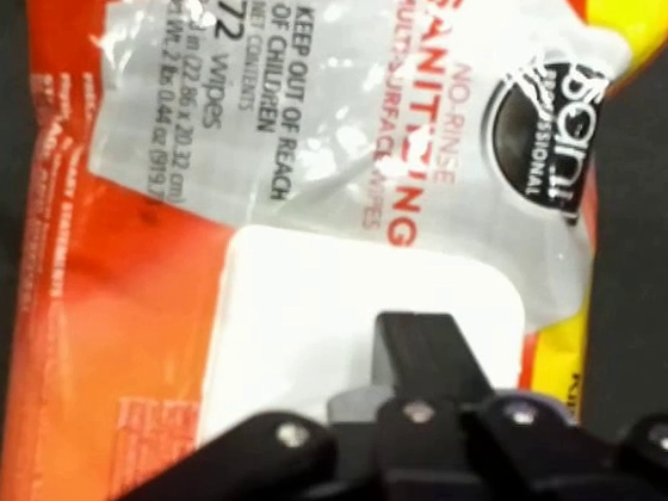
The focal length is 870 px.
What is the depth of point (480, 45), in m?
0.18
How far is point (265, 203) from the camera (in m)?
0.18
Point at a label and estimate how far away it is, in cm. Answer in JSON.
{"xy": [354, 103], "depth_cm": 18.0}
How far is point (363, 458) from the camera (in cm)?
12.4
